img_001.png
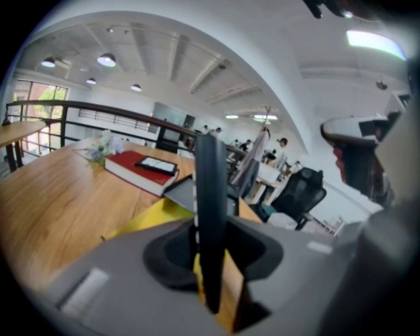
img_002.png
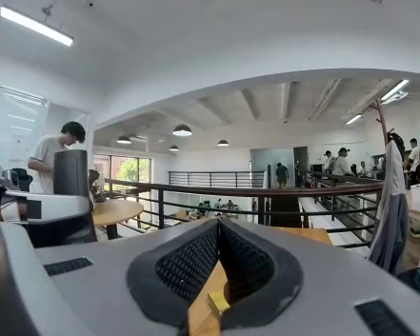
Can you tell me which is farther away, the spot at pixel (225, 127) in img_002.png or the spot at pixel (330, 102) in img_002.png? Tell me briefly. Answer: My answer is the spot at pixel (225, 127) in img_002.png.
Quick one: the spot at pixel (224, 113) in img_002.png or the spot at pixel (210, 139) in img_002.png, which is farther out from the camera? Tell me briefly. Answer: I'd go with the spot at pixel (210, 139) in img_002.png.
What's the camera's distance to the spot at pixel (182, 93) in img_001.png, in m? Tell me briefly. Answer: 5.09 m, roughly.
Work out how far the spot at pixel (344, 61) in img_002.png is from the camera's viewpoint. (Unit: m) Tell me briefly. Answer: 0.85 m or so.
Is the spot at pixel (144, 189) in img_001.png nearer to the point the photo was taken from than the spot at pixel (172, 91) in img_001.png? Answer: yes
